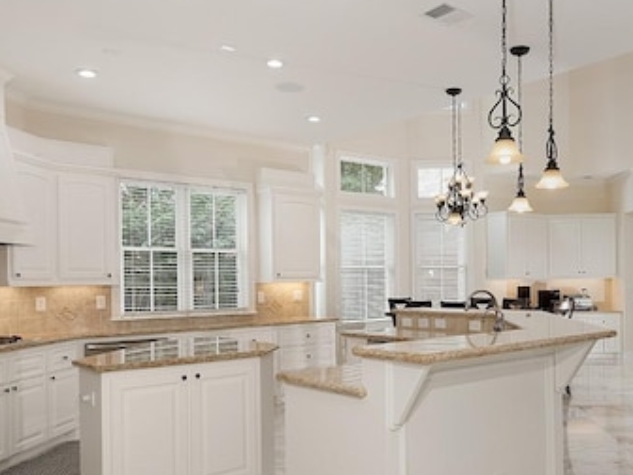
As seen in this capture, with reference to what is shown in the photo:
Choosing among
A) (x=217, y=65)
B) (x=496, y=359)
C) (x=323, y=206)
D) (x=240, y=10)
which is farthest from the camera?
(x=323, y=206)

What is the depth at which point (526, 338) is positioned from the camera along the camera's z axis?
2.79 metres

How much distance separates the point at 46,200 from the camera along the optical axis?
582cm

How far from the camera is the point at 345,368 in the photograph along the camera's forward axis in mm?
2877

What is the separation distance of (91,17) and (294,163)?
3.99 metres

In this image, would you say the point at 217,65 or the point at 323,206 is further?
the point at 323,206

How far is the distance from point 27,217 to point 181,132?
217cm

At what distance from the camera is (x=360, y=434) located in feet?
8.10

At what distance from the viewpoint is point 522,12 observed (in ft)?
13.9

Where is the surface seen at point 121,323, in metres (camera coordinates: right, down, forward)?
(-1.96, 0.87, 6.49)

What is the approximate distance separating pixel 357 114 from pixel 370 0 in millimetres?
2621

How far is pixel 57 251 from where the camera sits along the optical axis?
5841 mm

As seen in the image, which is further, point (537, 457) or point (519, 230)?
point (519, 230)

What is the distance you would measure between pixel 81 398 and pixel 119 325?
3.09 meters

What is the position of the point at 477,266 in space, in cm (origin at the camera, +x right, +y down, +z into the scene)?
(259, 48, 1031)

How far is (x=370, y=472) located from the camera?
7.96 ft

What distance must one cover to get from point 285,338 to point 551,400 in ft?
14.1

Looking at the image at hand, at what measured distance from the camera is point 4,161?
16.8 feet

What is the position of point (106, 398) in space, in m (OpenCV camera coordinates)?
(-1.09, 0.84, 3.31)

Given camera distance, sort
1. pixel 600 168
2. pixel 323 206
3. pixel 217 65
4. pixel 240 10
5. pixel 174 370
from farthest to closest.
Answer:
pixel 600 168
pixel 323 206
pixel 217 65
pixel 240 10
pixel 174 370

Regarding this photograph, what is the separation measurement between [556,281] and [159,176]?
7.18m

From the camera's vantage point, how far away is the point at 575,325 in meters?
3.46
